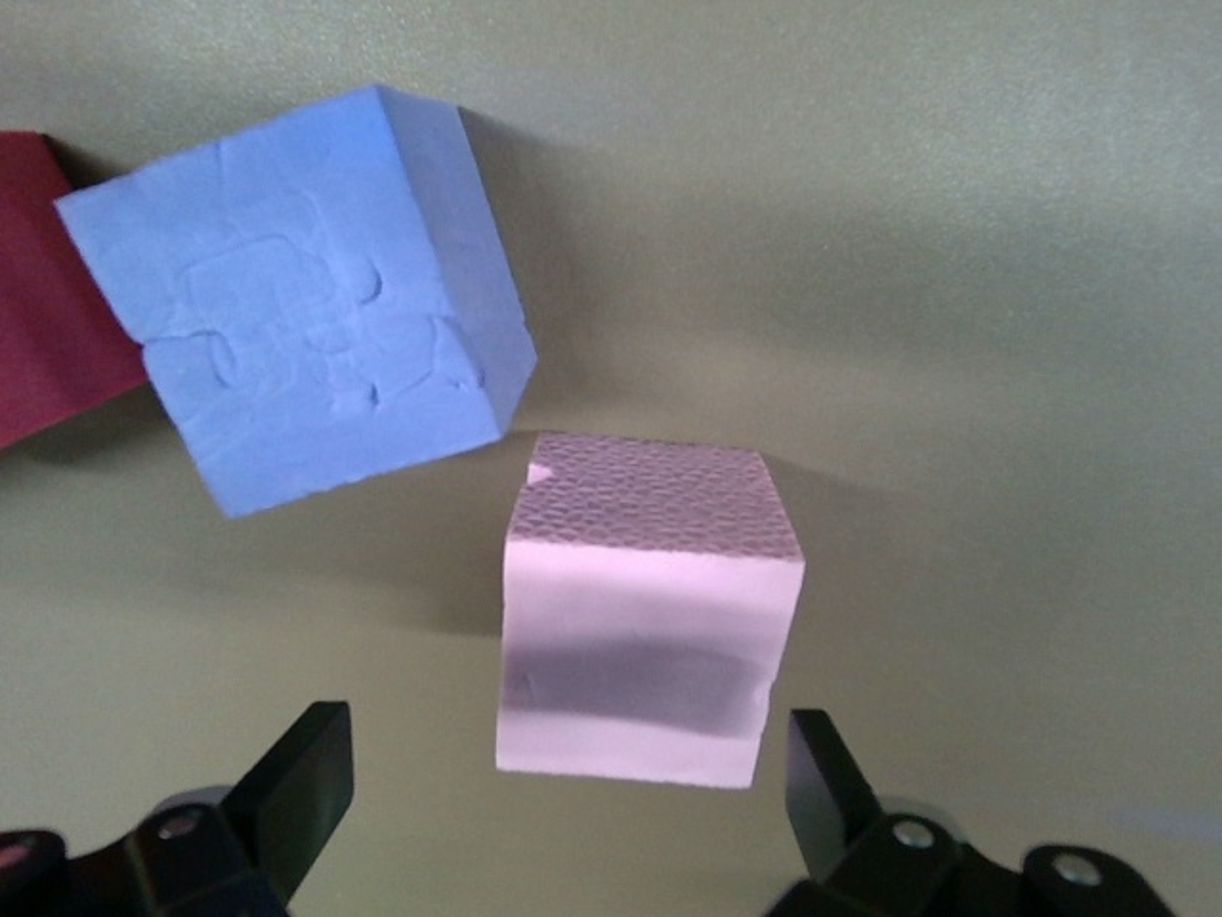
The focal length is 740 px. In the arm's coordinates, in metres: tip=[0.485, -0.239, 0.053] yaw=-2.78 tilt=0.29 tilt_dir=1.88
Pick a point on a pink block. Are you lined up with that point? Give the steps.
Pink block: pixel (650, 612)
Where the gripper would land: (570, 744)
Gap right in the image ≈ 0.018 m
Gap up in the image ≈ 0.035 m
Image right, in the arm's axes = (cos(yaw), sin(yaw)) = (cos(-2.78), sin(-2.78)) = (-0.935, -0.354)
Image up, in the arm's axes = (-sin(yaw), cos(yaw)) = (0.354, -0.935)
Move = gap right × image right + gap up × image up = 0.018 × (-0.935, -0.354) + 0.035 × (0.354, -0.935) = (-0.004, -0.039) m
Goal = tip + move = (0.485, -0.239) + (-0.004, -0.039) = (0.481, -0.278) m
Length of the move = √((-0.004)² + (-0.039)²) = 0.039 m
Lined up (within 0.02 m)? 0.039 ≥ 0.02, so no
